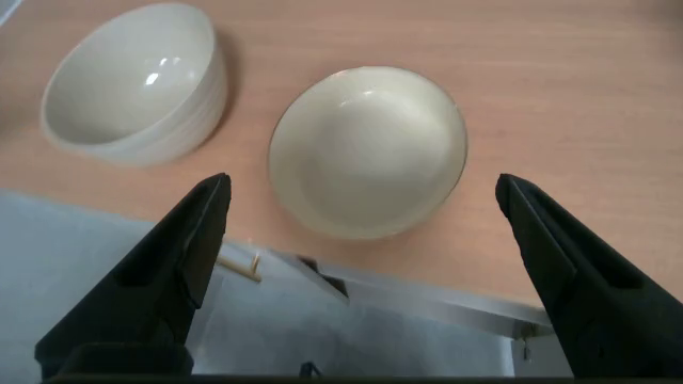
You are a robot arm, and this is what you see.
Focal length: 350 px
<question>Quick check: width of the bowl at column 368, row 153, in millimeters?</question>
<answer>It's about 155 mm across.</answer>
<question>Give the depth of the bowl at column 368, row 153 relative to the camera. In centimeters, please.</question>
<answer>Estimated at 29 cm.</answer>
